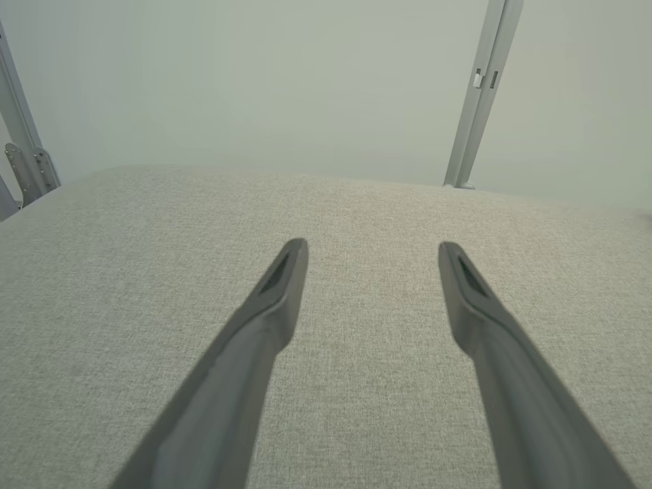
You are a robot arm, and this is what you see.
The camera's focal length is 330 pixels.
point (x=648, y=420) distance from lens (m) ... 0.189
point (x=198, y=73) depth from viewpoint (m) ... 0.667
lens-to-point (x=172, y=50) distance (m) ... 0.648
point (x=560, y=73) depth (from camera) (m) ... 0.621
